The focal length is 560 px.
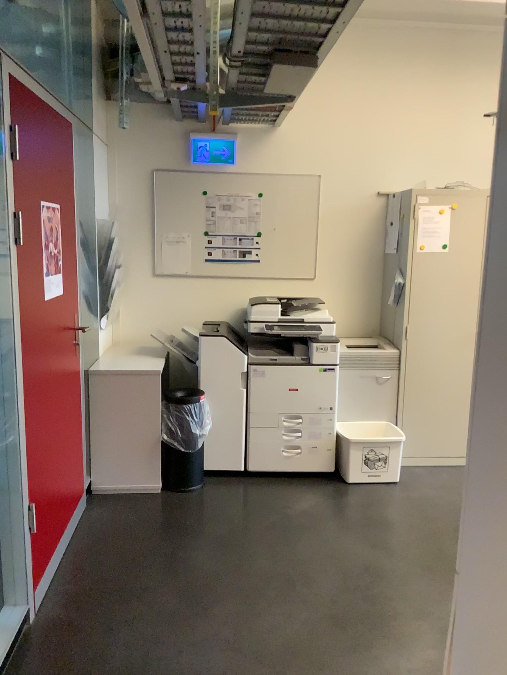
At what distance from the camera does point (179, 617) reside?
2.28 meters

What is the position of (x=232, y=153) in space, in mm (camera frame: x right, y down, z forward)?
(-142, -1256, 3971)

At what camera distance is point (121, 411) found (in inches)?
132

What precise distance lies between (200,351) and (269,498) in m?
1.02

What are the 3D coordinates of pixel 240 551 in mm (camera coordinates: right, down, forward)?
(-60, 1099, 2785)

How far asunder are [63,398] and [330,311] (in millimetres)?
2178

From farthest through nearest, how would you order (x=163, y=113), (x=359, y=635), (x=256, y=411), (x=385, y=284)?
(x=385, y=284), (x=163, y=113), (x=256, y=411), (x=359, y=635)

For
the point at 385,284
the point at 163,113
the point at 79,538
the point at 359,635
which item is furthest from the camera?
the point at 385,284

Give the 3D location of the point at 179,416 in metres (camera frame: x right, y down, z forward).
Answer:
(-0.44, 0.52, 3.36)

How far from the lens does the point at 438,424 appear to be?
3.90m

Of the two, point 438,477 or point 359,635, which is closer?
point 359,635

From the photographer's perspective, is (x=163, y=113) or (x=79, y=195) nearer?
(x=79, y=195)

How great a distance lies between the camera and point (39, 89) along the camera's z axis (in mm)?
2293

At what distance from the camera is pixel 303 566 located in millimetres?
2658

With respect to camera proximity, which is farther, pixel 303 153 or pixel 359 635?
pixel 303 153

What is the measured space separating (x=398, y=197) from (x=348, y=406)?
1560mm

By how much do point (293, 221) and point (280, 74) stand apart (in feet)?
5.04

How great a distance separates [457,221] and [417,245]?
1.06ft

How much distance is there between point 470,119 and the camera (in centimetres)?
407

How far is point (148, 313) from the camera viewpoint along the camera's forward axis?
13.5 feet

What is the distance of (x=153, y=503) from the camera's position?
3270mm

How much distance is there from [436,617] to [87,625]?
4.66 ft

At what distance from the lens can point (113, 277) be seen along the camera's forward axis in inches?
150
